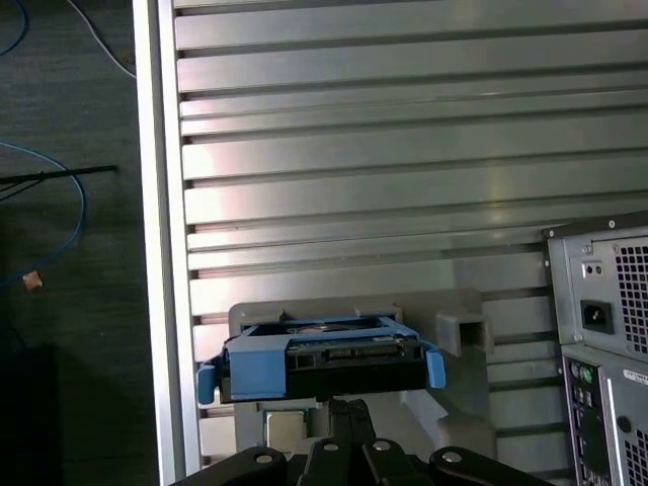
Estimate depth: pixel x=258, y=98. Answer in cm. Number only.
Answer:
35.5
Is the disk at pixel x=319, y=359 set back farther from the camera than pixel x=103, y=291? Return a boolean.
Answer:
False
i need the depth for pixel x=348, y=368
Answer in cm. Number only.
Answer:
19.2
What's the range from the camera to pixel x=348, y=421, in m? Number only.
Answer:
0.139
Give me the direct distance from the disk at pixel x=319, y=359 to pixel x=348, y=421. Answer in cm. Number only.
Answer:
5.5
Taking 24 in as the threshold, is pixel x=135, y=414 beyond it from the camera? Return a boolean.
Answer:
True
